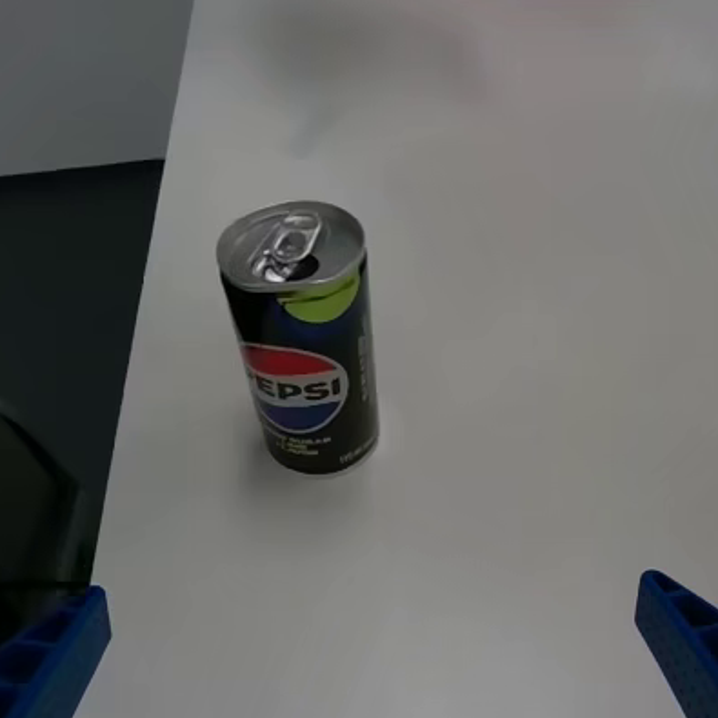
1. the can at pixel (299, 297) broader than 1.9 cm
1: Yes
2: No
1: Yes
2. What's your best estimate of how long the can at pixel (299, 297) is?
1: 23.4 cm
2: 11.1 cm
3: 5.2 cm
2: 11.1 cm
